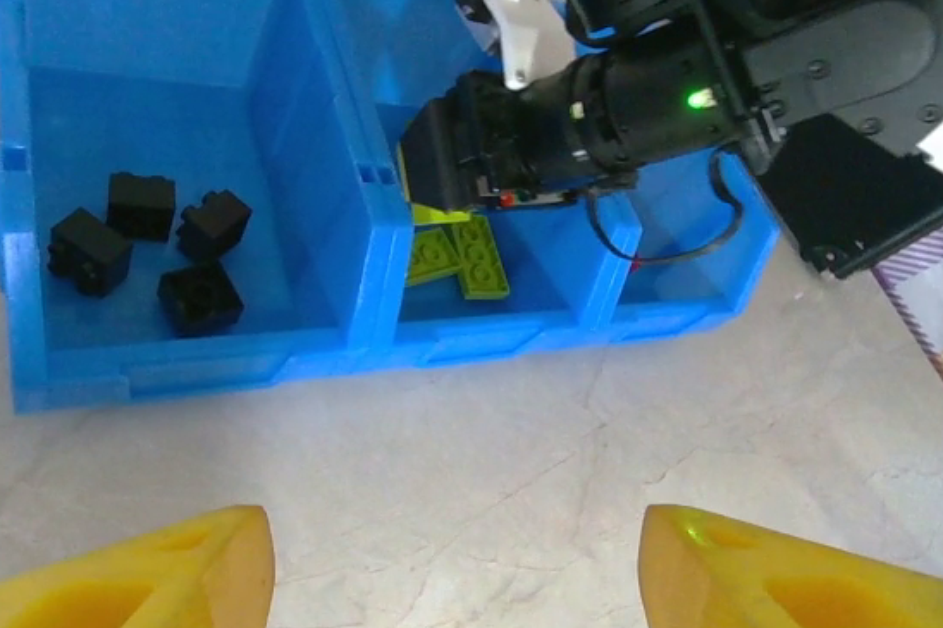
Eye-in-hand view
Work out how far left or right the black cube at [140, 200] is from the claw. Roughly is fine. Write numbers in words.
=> left sixteen centimetres
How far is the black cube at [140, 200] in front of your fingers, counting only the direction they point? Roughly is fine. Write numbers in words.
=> twenty-six centimetres
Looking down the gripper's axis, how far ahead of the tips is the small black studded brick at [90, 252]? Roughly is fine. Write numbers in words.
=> twenty-three centimetres
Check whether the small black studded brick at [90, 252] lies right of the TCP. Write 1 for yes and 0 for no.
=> 0
